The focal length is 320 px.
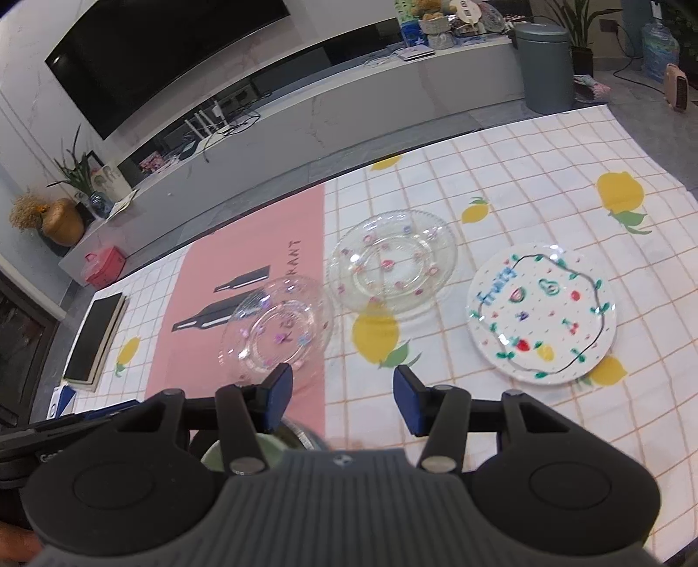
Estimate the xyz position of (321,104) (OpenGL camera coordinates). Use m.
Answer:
(-0.103, 0.821, -1.267)

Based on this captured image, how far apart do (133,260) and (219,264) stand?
5.638ft

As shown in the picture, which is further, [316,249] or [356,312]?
[316,249]

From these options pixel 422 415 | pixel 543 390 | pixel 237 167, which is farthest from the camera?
pixel 237 167

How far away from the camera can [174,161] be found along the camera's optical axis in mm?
1525

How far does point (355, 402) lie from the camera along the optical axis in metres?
0.289

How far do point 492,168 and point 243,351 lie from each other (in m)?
0.406

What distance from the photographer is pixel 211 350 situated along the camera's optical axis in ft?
1.317

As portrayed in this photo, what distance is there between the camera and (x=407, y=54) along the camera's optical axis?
1.179m

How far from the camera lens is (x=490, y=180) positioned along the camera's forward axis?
0.388 m

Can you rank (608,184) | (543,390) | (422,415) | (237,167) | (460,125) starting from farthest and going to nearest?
(237,167) > (460,125) > (608,184) > (543,390) > (422,415)

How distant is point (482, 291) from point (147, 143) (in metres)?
2.004

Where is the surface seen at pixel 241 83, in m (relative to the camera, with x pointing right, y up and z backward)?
(-0.529, 1.063, -1.370)

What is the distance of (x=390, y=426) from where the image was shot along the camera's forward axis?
0.865ft

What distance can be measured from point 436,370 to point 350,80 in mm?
1342

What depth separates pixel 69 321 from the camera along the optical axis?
1.868 meters

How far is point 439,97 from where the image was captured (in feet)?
4.076

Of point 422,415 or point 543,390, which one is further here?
point 543,390

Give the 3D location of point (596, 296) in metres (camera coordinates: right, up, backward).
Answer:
(0.239, -0.004, -0.244)

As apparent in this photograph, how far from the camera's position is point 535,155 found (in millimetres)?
383

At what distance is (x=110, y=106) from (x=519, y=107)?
2069mm

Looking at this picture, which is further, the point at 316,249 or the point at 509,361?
the point at 316,249

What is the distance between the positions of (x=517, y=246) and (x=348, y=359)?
212 millimetres
